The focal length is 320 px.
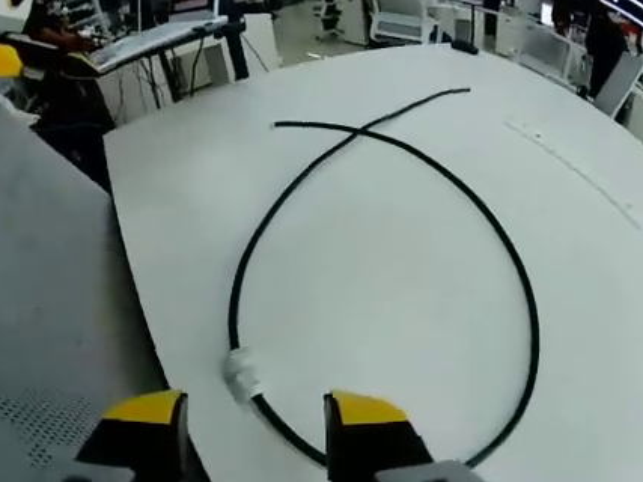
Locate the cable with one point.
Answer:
(520, 267)

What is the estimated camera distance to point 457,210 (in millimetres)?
293

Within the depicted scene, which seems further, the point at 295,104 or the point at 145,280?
the point at 295,104

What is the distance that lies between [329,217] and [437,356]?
0.505 ft

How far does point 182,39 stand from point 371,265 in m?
0.504

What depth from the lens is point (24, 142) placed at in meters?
0.212

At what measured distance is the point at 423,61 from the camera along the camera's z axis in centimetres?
68.9

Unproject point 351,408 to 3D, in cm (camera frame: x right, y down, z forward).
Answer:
(1.2, 5.5, 9.5)

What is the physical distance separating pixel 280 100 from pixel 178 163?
220 millimetres

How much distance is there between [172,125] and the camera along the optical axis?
1.510ft

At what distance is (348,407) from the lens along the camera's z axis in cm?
9.6

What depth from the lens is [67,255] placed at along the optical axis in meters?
0.222

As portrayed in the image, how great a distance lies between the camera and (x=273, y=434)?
16.1cm

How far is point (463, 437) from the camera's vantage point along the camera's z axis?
0.507 feet

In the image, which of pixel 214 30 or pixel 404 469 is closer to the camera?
pixel 404 469

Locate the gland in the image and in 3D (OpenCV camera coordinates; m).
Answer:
(243, 375), at (-0.048, 0.087, 0.186)

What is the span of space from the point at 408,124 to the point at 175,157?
329 millimetres

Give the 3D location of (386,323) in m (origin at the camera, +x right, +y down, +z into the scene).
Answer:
(0.047, 0.056, 0.214)

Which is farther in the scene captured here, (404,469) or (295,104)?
(295,104)
